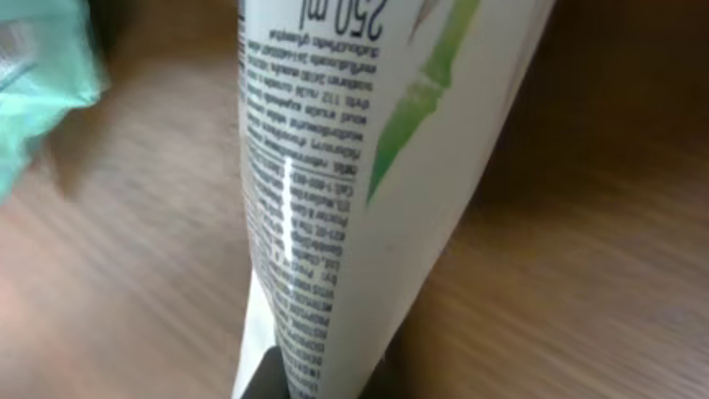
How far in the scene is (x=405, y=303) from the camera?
0.074m

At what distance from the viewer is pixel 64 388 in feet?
0.843

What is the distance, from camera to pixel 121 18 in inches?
6.53

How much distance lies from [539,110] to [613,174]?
1.7cm

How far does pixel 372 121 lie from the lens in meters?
0.061

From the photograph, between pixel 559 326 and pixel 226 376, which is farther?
pixel 226 376

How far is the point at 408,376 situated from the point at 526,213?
0.053 metres

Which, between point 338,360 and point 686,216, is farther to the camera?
point 686,216

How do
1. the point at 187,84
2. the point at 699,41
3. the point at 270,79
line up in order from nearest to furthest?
1. the point at 270,79
2. the point at 699,41
3. the point at 187,84

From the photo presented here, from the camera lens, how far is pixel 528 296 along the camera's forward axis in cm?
11.2

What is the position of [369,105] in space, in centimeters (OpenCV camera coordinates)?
(0.2, -1.1, 6.0)

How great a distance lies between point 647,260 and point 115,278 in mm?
183

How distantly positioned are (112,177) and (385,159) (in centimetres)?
15.8

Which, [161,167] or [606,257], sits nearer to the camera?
[606,257]

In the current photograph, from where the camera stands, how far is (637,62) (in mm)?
91

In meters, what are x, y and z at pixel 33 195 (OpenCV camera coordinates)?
(-0.145, -0.002, 0.231)

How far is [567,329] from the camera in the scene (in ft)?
0.358

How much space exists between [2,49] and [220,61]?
2.31 inches

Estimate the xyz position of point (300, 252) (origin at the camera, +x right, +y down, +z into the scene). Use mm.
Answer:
(-7, 7, 67)

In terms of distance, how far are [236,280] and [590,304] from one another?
0.328 ft

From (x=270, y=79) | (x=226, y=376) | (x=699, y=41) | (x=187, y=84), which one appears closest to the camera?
(x=270, y=79)

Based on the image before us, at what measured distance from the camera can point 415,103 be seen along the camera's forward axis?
61 millimetres

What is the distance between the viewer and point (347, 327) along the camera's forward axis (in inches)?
2.77
